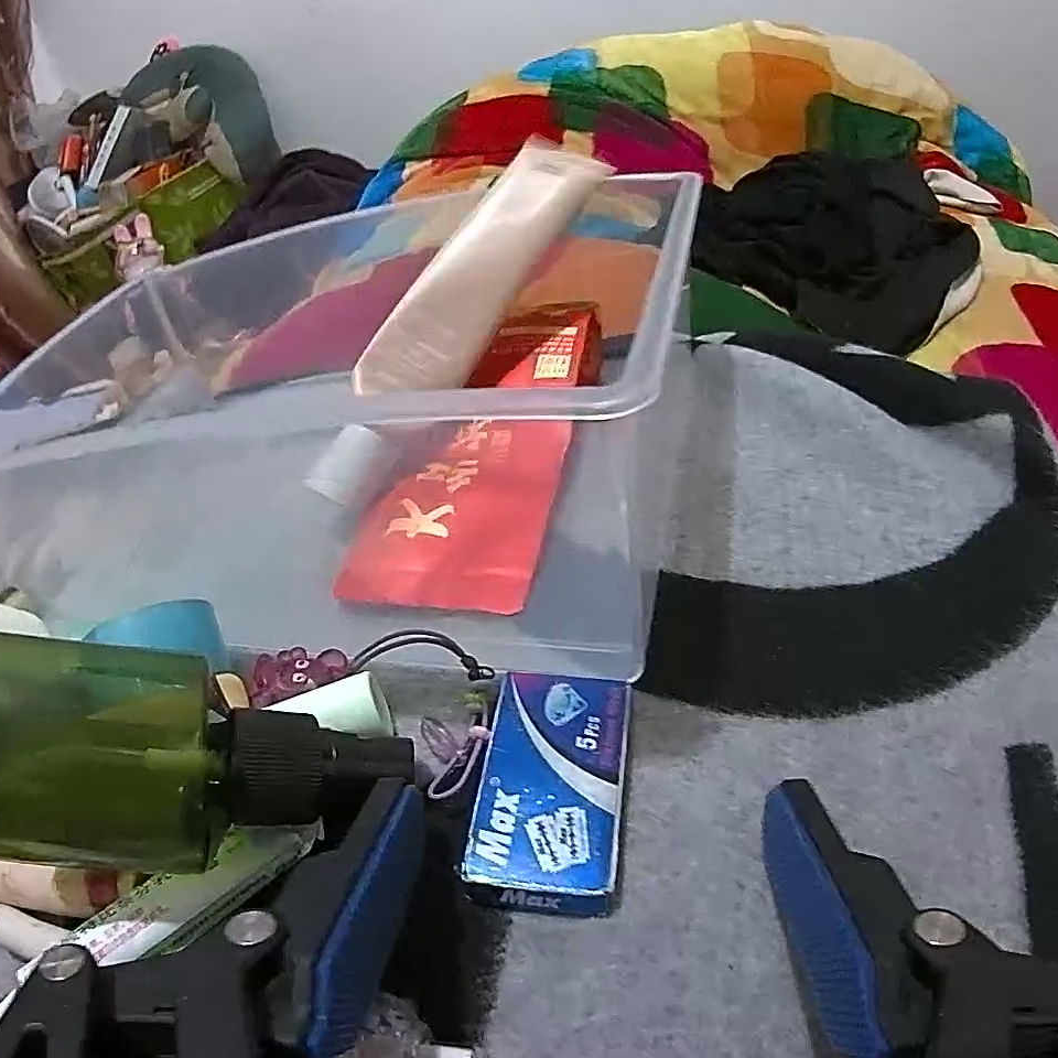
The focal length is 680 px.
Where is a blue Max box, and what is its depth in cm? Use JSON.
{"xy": [553, 788], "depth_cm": 12.6}
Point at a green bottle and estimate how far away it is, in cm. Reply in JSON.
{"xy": [74, 755], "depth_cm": 8.4}
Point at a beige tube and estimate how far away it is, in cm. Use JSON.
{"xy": [482, 259], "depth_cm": 17.0}
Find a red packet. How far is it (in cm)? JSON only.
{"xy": [471, 513], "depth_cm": 11.8}
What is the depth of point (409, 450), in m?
0.108
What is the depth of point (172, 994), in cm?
6.0
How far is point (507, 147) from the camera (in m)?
0.624
